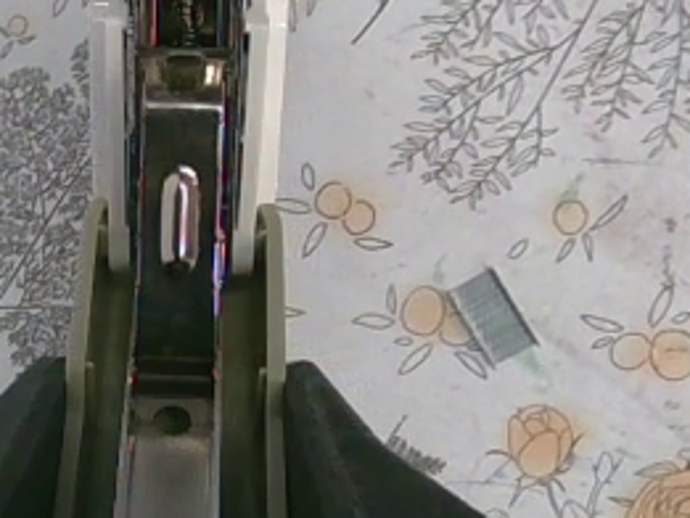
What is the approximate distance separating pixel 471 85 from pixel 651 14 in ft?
0.146

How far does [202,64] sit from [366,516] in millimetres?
67

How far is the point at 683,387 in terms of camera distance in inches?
10.51

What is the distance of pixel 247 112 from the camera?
0.443 ft

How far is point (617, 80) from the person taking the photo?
25.9 centimetres

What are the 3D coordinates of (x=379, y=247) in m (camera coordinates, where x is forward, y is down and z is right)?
(0.270, -0.003, 0.008)

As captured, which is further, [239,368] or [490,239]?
[490,239]

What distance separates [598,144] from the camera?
261 millimetres

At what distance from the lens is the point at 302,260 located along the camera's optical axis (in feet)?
0.895

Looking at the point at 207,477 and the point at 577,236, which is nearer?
the point at 207,477

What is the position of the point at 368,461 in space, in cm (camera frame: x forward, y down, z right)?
(10.5, 2.0, 0.2)

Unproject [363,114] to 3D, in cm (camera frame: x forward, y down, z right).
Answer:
(26.6, -3.7, 0.4)

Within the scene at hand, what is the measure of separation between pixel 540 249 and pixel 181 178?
0.151 metres

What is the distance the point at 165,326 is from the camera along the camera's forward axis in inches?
5.26

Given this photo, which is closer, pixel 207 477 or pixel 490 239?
pixel 207 477

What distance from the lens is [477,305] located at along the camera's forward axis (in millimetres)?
270

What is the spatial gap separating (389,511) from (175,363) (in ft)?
0.162

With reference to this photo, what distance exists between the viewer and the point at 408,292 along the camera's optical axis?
271mm

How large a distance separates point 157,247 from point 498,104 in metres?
0.147

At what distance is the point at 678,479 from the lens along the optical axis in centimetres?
27.0

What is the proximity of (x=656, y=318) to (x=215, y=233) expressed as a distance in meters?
0.161
